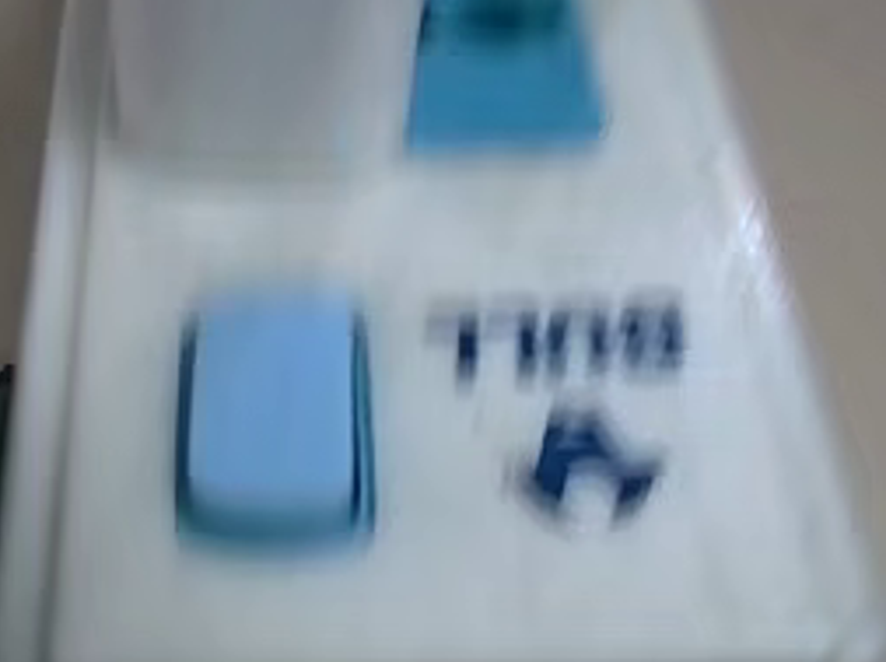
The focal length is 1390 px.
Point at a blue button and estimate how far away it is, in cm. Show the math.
Pixel: (271, 411)
Edges: (180, 416), (365, 416)
Apparent size = 365 - 180 = 185 px
Real size ~ 1.2 cm
Depth = focal length * real size / apparent size = 1390 * 1.2 / 185 = 9.0 cm
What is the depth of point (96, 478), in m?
0.093
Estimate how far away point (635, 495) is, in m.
0.094
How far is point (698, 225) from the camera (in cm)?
10.8
